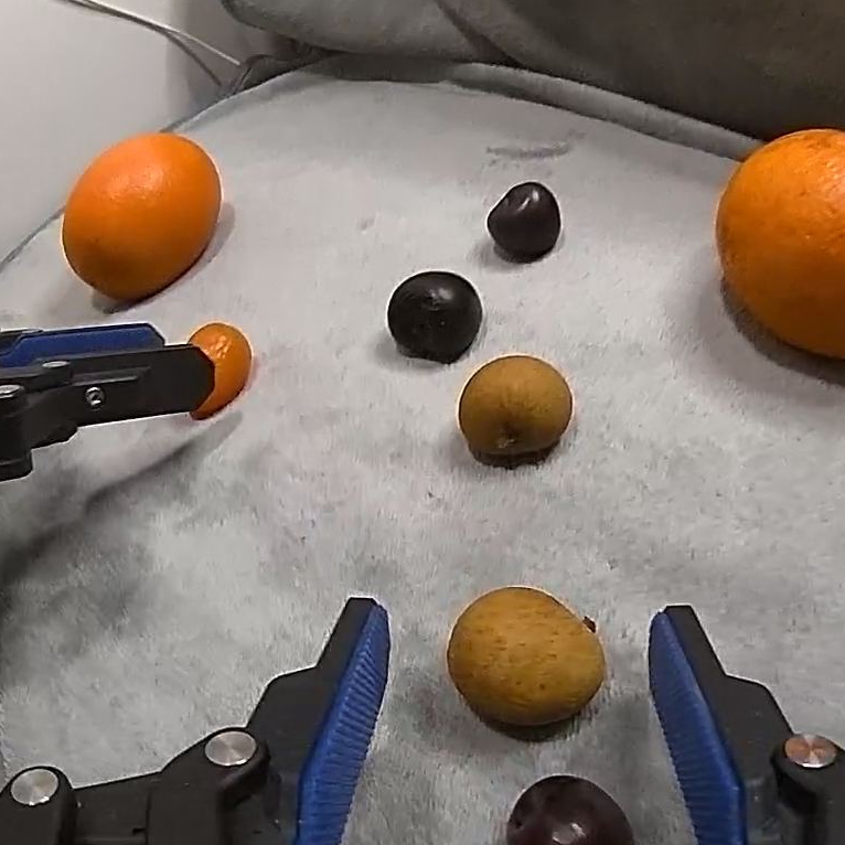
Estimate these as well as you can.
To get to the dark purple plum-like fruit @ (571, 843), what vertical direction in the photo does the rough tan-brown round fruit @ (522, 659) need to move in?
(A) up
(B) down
B
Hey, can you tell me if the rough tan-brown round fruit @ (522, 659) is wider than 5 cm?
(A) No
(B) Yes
A
